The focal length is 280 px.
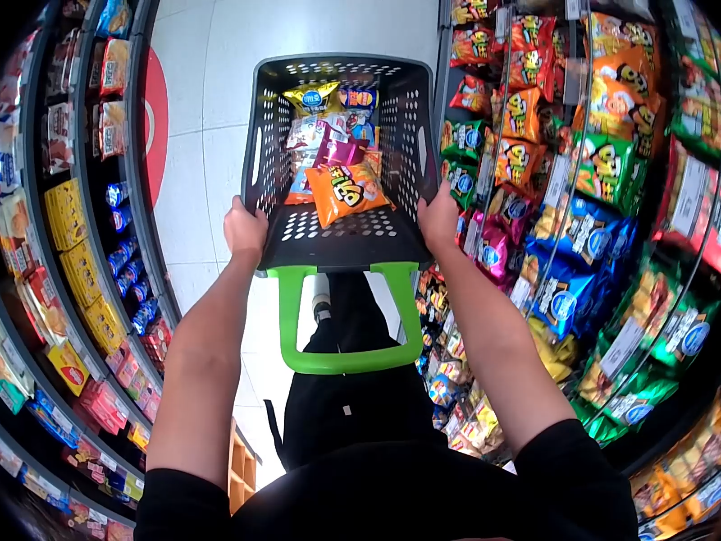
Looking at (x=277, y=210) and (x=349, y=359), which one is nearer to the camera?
(x=349, y=359)

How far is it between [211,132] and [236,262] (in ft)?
2.724

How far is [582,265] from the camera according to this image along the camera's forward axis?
41.0 centimetres

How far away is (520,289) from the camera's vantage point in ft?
1.748

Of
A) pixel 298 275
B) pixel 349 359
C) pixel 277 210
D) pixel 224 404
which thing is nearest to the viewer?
pixel 224 404

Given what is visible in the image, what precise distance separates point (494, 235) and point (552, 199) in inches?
10.36

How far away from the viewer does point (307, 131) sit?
745 millimetres

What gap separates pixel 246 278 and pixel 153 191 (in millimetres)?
1024

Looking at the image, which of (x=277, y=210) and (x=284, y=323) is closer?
(x=284, y=323)

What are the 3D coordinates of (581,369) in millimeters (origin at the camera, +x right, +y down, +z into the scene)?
(394, 174, 355)

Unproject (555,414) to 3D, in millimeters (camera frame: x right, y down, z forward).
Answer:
(182, 135, 187)

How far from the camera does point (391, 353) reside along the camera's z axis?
41.0 centimetres

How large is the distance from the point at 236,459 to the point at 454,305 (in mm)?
2100

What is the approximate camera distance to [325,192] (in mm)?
675

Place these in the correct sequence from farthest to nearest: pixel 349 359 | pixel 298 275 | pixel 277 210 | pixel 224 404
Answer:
1. pixel 277 210
2. pixel 298 275
3. pixel 349 359
4. pixel 224 404

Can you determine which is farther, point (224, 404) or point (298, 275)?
point (298, 275)

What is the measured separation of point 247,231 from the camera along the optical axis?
1.529ft

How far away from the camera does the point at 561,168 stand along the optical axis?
1.292 feet

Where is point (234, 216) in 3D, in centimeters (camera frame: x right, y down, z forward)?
(-23.1, -10.1, 46.4)

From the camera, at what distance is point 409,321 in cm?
45.2

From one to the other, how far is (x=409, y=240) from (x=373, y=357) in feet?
1.164

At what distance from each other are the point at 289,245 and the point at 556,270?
1.917ft

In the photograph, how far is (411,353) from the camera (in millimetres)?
409
